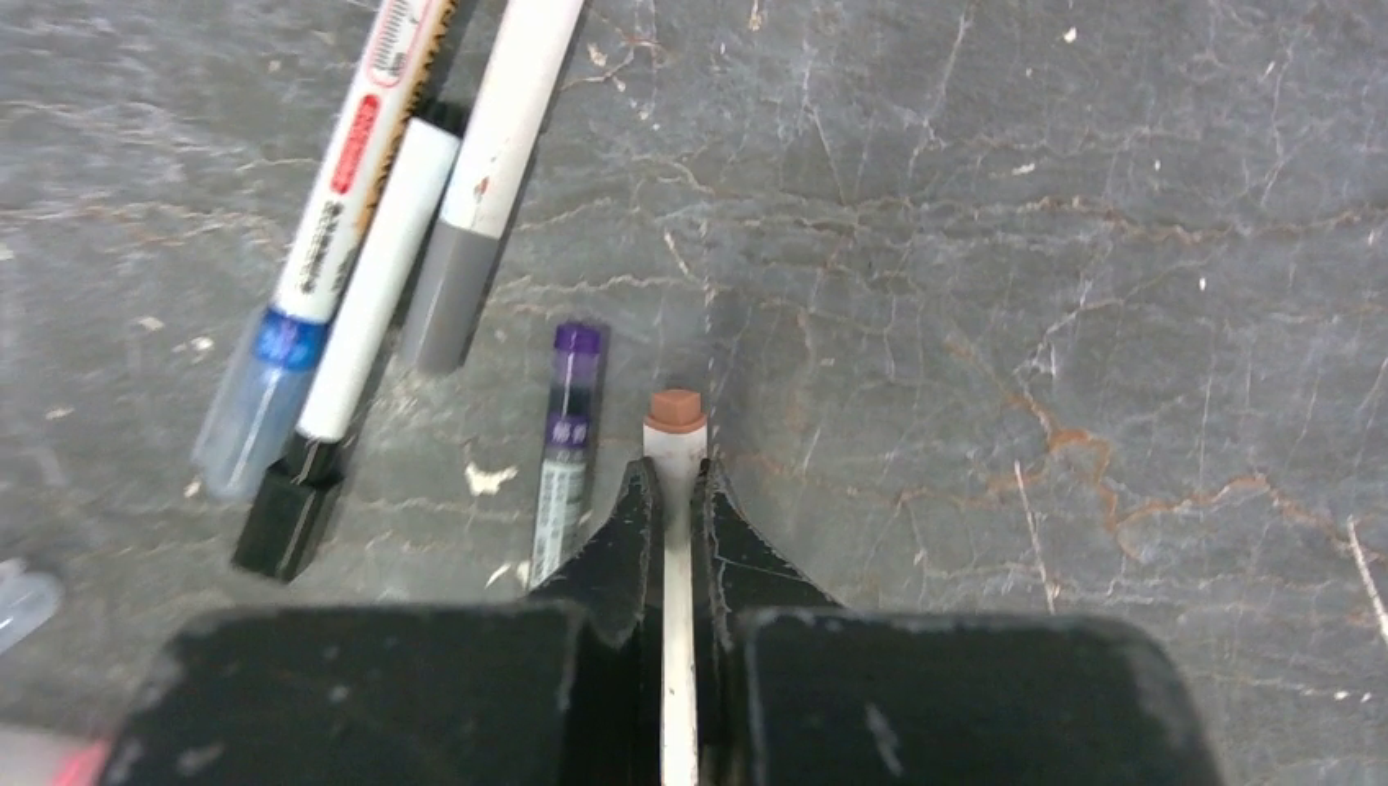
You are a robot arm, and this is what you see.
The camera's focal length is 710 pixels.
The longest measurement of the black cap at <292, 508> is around 31 mm.
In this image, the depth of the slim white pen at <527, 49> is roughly 133 mm.
